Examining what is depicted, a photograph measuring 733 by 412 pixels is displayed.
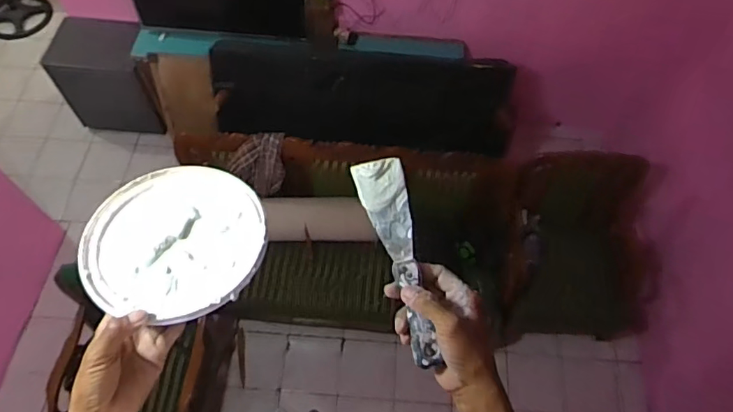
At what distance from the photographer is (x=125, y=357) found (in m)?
0.506

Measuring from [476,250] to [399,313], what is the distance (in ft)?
7.471

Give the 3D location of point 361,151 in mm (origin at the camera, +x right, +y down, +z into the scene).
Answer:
(-23, -279, 2709)

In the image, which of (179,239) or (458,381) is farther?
(179,239)

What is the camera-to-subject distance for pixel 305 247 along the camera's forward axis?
285.0 centimetres

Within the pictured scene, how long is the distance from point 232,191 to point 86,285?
0.552 ft

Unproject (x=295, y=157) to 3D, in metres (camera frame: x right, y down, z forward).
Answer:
(-0.370, -0.253, 2.739)

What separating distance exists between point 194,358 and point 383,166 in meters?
2.156

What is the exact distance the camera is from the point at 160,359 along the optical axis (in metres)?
0.511

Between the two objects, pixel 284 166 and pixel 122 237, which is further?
pixel 284 166

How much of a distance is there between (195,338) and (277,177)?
90.6 cm

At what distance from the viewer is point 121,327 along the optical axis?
0.466 meters

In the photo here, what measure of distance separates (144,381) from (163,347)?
34 mm

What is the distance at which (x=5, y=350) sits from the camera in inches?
94.02

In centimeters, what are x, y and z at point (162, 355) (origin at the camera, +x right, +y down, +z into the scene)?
(-19.9, 14.6, 51.3)

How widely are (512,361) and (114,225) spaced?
2558 mm

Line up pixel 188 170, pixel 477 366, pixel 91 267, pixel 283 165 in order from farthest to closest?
pixel 283 165 → pixel 188 170 → pixel 91 267 → pixel 477 366

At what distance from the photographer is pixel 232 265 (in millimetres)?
525

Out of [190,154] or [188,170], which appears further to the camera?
[190,154]

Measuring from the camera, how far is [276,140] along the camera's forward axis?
2.710m

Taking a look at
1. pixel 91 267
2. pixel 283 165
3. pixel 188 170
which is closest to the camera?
pixel 91 267

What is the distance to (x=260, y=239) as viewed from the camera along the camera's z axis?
53.6 centimetres

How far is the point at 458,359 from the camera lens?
0.463m
